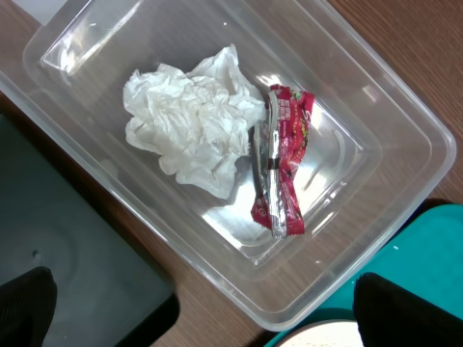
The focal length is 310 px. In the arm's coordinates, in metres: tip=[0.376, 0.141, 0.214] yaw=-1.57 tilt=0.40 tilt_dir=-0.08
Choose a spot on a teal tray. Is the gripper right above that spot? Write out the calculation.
Teal tray: pixel (447, 259)
Spot straight below the gripper: (198, 195)
Gap right in the image ≈ 0.261 m
Gap up in the image ≈ -0.066 m
Image right, in the arm's axes = (cos(yaw), sin(yaw)) = (cos(-1.57), sin(-1.57)) = (0.001, -1.000)
Image up, in the arm's axes = (-sin(yaw), cos(yaw)) = (1.000, 0.001)
Move = gap right × image right + gap up × image up = 0.261 × (0.001, -1.000) + (-0.066) × (1.000, 0.001) = (-0.066, -0.261) m
New position = tip + move = (0.376, 0.141) + (-0.066, -0.261) = (0.310, -0.120) m
Length of the move = √((-0.066)² + (-0.261)²) = 0.269 m
Lined up (within 0.02 m)? 0.269 ≥ 0.02, so no
